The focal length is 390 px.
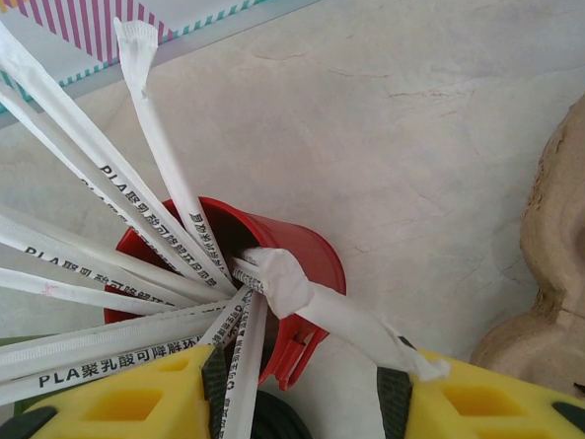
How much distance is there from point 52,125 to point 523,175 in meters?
0.246

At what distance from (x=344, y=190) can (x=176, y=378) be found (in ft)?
0.702

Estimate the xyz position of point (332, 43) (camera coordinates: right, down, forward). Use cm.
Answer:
(3.0, -13.1, 28.8)

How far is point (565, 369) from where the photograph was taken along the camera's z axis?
16.5cm

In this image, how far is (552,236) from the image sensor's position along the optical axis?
0.148 meters

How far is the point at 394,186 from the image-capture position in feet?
0.852

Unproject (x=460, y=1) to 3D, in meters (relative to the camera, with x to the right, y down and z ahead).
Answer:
(0.113, -0.146, 0.257)

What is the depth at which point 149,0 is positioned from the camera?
0.318 meters

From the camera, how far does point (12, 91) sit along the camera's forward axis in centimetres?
13.6

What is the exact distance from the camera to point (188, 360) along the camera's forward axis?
0.080 metres

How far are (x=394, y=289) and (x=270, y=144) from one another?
0.140m

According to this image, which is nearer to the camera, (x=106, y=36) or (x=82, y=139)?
(x=82, y=139)

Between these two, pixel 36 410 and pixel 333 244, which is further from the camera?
pixel 333 244

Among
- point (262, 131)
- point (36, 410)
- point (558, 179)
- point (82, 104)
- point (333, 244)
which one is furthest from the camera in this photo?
point (82, 104)

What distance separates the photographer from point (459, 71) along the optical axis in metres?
0.252

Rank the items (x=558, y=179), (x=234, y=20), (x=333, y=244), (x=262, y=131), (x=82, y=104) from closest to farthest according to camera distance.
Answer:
(x=558, y=179) → (x=333, y=244) → (x=262, y=131) → (x=234, y=20) → (x=82, y=104)

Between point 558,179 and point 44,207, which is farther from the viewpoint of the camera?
point 44,207

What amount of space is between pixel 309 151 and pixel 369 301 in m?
0.115

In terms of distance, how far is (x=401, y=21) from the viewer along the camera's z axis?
10.64 inches

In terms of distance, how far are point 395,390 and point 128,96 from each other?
36.0 cm

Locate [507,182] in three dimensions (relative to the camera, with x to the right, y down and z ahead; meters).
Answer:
(0.131, -0.022, 0.235)

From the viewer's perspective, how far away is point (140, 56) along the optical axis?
0.406ft

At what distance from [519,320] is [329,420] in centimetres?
14.5
